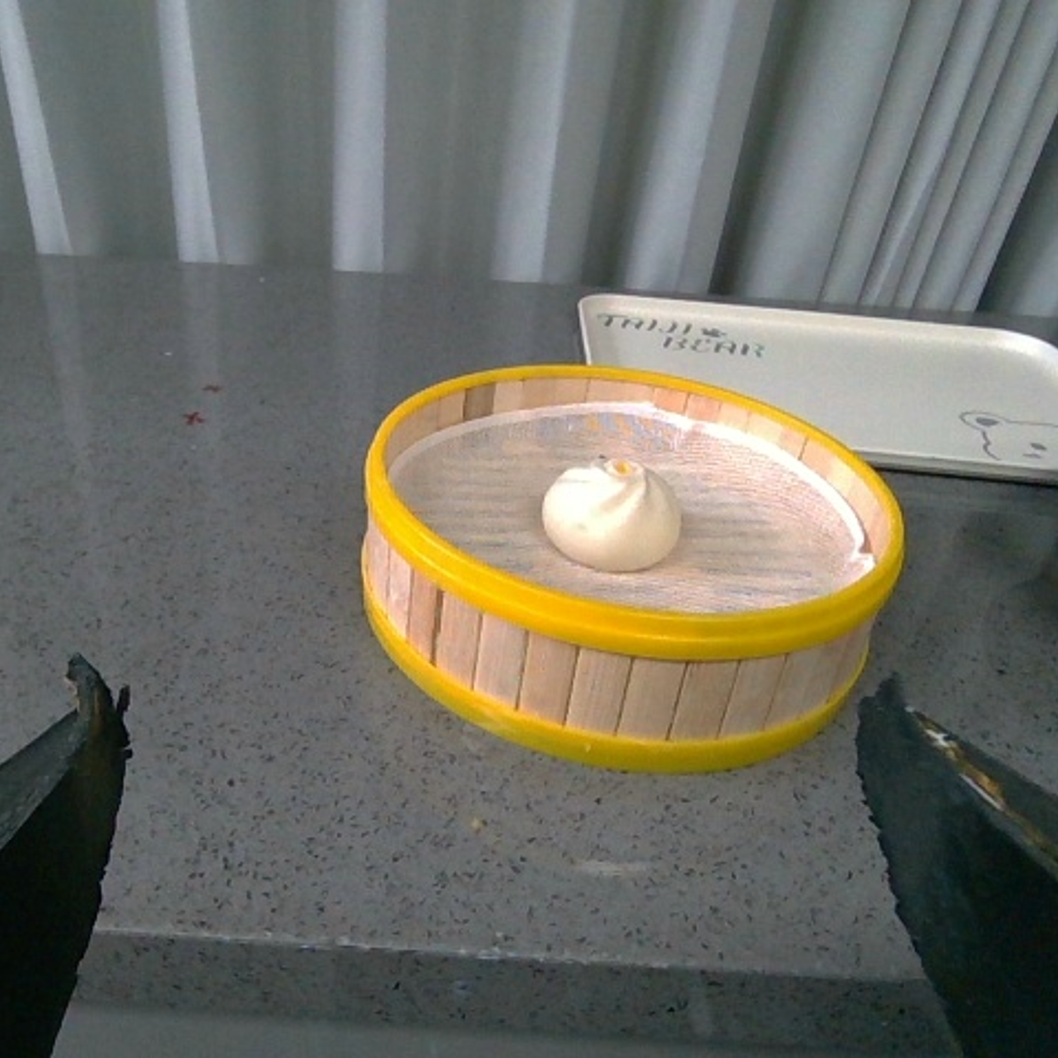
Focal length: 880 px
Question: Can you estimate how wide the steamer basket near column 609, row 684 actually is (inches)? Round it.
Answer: 7 inches

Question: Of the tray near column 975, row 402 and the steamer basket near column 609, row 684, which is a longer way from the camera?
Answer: The tray

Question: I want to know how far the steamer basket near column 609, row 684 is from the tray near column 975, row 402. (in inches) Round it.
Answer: 20 inches

